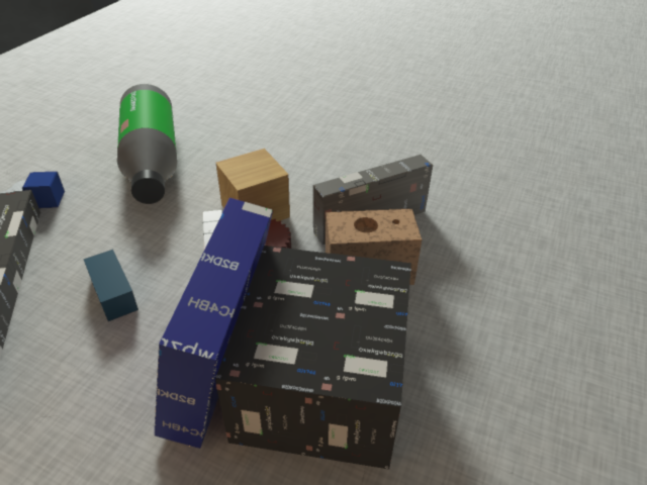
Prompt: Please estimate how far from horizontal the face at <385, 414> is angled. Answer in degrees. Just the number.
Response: 90

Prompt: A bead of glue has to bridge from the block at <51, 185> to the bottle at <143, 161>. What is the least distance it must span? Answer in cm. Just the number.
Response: 5.7

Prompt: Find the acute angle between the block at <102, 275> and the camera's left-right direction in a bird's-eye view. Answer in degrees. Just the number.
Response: 59

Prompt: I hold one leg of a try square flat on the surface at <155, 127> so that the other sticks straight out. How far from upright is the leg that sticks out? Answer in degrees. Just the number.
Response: 26

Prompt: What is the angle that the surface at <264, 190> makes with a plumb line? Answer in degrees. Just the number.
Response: 0

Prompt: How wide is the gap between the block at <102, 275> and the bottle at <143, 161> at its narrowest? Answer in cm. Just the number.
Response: 7.0

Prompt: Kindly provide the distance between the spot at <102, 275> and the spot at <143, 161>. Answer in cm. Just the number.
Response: 13.1

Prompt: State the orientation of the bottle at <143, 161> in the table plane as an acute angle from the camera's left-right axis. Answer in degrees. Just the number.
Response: 76

